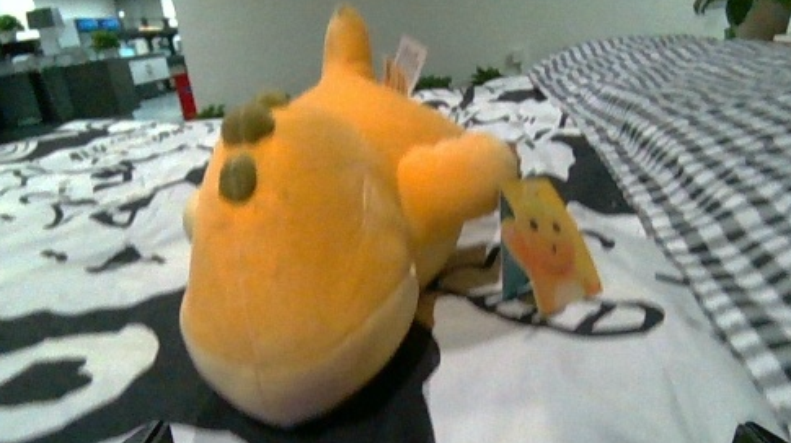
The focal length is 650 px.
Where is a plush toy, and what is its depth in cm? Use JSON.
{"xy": [331, 206], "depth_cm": 25.6}
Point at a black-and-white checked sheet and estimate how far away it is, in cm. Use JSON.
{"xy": [762, 157], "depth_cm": 44.5}
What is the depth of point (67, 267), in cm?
54.2
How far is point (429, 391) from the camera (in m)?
0.280
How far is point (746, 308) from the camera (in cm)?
30.7
